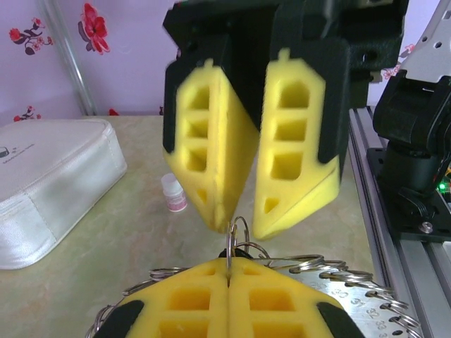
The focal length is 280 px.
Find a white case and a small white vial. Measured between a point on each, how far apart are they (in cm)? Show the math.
White case: at (60, 165), depth ≈ 37.2 cm
Small white vial: at (173, 190), depth ≈ 37.9 cm
Gap in the image plane ≈ 15.6 cm
Depth gap = 37.9 - 37.2 = 0.7 cm
Total distance = √(gap in the image plane² + depth gap²) = √(15.6² + 0.7²) = 15.6 cm
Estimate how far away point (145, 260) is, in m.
0.329
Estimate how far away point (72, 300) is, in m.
0.294
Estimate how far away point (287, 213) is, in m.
0.092
